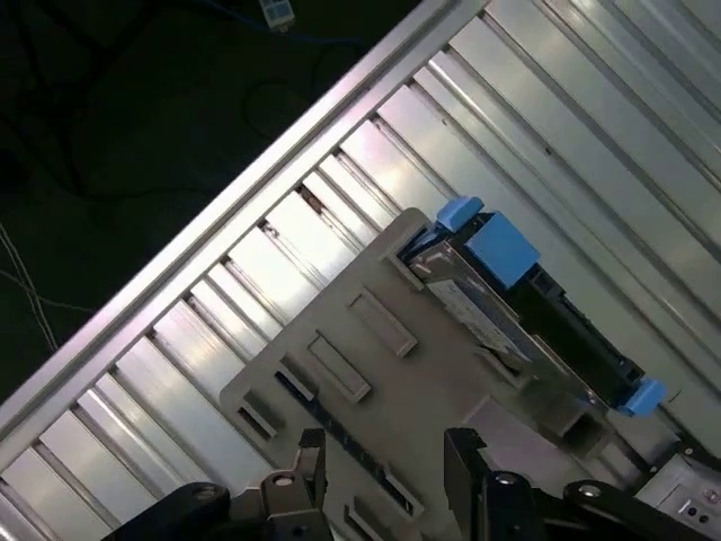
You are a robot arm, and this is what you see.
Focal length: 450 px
The grey fixture at pixel (372, 373) is how far from the camera, in millimetres?
Around 332 millimeters

Need the farther of point (195, 205) and point (412, 166) from the camera.
Point (195, 205)

How far into the scene is point (432, 445), counting from the camera, in millimetres?
Around 332 millimeters

What's the camera's distance to point (594, 316), in millimetres?
Around 344 millimeters

i need the depth for point (119, 335)
Report lengths in millimetres.
Around 341 millimeters

Check if point (437, 63) is closer to camera than point (343, 54). Reply YES or NO.
YES

how far apart the grey fixture at pixel (372, 373) and point (343, 54)
Report lengths in millimetres.
Around 1089 millimeters

How far is point (412, 166) to point (119, 335), in millimetres?
Around 260 millimeters

